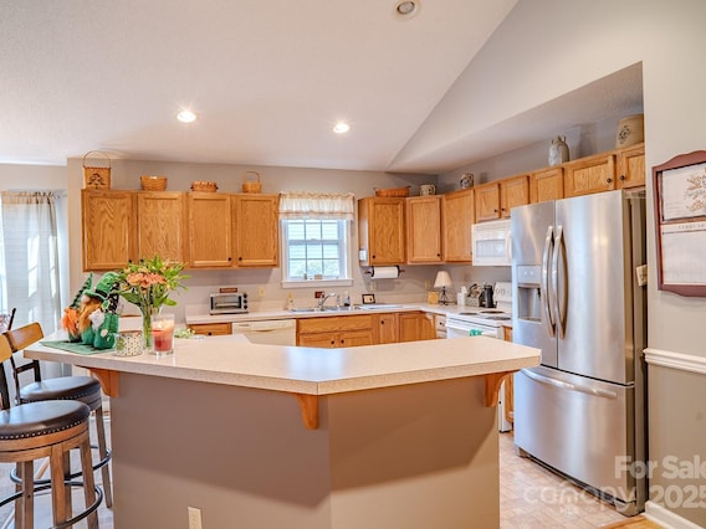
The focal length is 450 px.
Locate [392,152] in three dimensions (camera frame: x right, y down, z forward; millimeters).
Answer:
(438, -1265, 5094)

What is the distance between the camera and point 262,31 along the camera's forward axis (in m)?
3.24

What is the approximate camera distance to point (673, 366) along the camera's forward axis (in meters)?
2.46

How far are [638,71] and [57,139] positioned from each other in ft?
15.2

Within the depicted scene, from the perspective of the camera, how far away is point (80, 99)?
3.62 m

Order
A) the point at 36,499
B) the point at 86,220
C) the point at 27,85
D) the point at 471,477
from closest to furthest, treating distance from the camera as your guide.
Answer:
the point at 471,477 < the point at 36,499 < the point at 27,85 < the point at 86,220

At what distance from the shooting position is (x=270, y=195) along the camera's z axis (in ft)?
16.0

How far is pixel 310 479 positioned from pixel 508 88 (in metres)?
3.10

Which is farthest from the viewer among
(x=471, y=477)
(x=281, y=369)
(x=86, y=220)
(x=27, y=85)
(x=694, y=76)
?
(x=86, y=220)

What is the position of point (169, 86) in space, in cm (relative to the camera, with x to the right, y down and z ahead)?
(-147, -143, 361)

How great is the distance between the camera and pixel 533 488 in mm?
2991

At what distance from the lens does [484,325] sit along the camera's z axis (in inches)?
155

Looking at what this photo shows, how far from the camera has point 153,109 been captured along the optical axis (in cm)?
386

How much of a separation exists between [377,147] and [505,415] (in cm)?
298

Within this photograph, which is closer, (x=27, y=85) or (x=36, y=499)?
(x=36, y=499)

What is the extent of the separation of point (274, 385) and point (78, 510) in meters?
2.12

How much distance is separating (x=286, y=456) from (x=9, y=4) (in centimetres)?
317

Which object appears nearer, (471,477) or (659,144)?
(471,477)

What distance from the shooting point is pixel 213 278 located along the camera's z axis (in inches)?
196

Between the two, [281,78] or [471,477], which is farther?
[281,78]

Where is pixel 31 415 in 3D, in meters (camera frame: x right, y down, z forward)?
(-1.46, 0.68, 2.03)

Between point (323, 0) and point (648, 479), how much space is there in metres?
3.62

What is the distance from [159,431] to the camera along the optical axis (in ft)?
6.80
